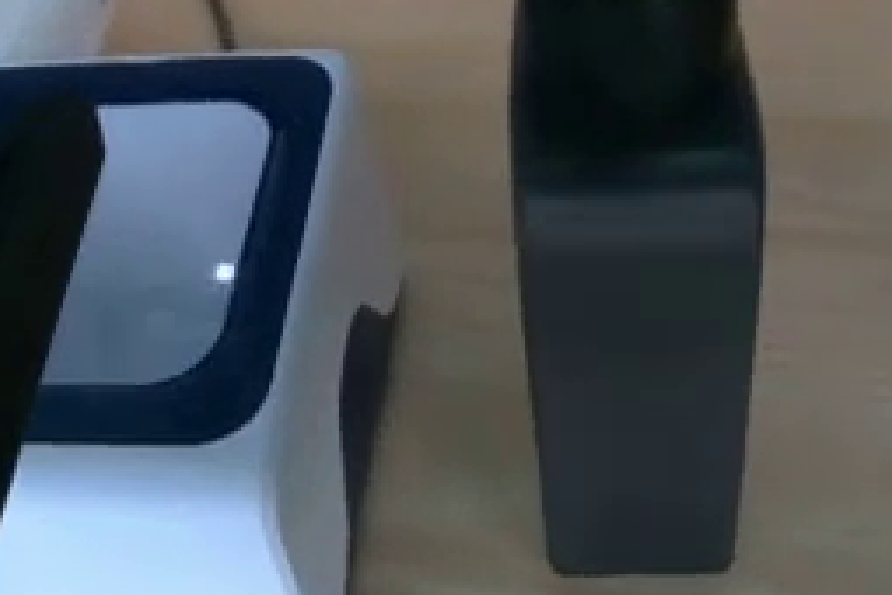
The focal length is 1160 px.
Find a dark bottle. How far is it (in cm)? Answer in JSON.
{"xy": [638, 166], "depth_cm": 15.5}
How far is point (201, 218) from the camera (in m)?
0.218
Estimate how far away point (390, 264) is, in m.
0.267
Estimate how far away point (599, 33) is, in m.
0.154
